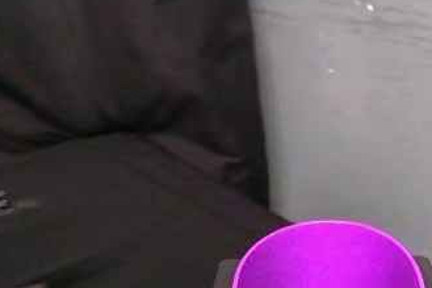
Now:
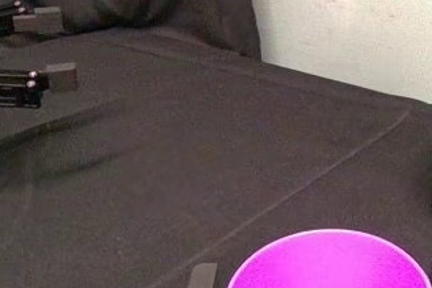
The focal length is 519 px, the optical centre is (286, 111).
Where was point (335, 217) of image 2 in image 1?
out of view
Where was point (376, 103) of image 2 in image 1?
out of view
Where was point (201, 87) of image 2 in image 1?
[192, 239]
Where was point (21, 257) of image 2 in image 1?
out of view
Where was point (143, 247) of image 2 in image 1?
out of view
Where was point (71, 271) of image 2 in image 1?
out of view
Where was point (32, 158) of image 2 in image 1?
out of view
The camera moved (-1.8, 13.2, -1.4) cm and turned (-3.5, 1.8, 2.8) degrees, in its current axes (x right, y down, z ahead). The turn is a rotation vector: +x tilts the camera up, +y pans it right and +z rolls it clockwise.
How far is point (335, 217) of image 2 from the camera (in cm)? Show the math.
Same point in image 1: out of view, so can't triangulate
Estimated depth ≈ 32.9 cm
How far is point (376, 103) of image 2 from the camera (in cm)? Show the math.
Same point in image 1: out of view, so can't triangulate
Estimated depth ≈ 48.4 cm
